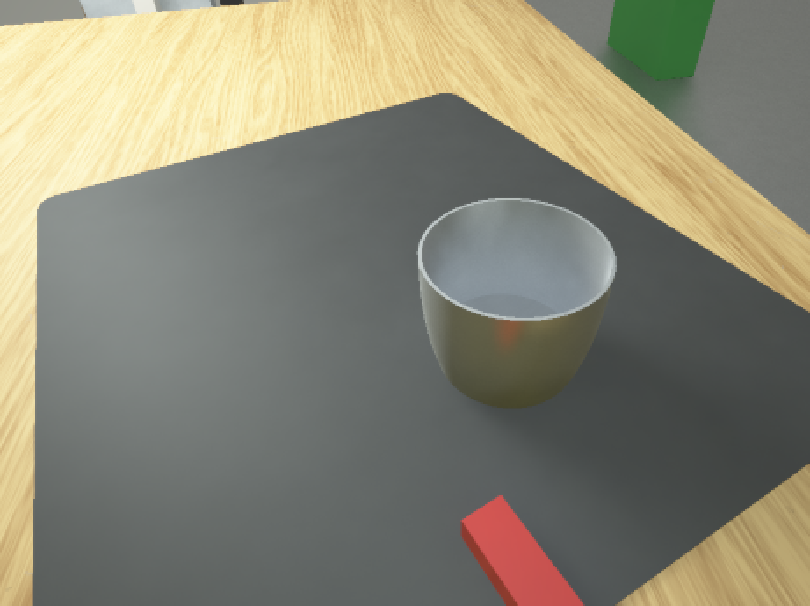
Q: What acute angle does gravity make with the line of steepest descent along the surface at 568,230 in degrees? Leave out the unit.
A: 1
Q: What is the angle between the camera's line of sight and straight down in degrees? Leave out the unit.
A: 46
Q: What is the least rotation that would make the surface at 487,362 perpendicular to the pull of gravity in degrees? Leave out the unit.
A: 85
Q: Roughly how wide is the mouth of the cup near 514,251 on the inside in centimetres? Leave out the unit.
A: 8.7
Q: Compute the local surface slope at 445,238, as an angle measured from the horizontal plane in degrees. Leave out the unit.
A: 89
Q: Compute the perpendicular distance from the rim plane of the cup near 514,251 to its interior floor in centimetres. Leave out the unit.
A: 6.2
